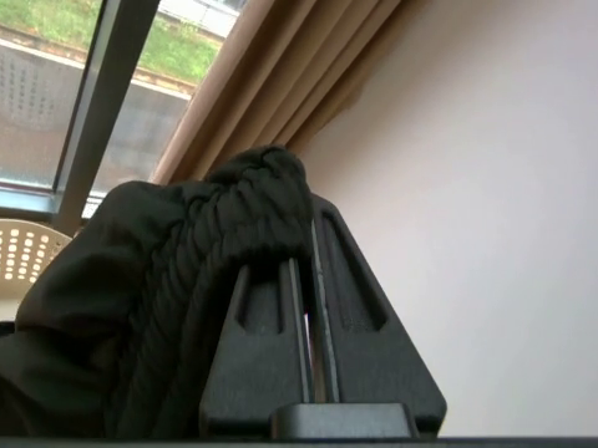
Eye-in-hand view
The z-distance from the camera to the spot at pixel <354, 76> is 93 cm.
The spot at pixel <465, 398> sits 64 cm from the camera.
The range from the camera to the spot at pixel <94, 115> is 97 cm.
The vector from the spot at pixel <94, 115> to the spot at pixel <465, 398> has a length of 100 cm.
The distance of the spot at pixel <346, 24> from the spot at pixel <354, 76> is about 14 cm.
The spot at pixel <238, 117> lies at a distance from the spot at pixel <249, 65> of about 11 cm.
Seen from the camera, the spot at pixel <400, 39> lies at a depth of 86 cm.
